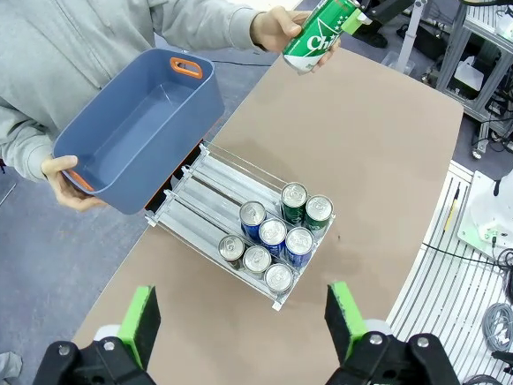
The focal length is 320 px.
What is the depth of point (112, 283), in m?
0.72
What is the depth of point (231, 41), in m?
0.55
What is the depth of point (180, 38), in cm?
64.7
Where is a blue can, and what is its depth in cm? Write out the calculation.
Pixel: (272, 229)
Edge pixels: (260, 235), (284, 239)
Size in pixels = √((284 − 260)² + (239 − 235)²) = 24 px
Actual size ≈ 4.5 cm
Distance from the camera = focal length × actual size / size in pixels = 320 × 4.5 / 24 = 60.0 cm
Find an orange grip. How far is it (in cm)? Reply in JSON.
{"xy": [176, 61], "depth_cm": 57.7}
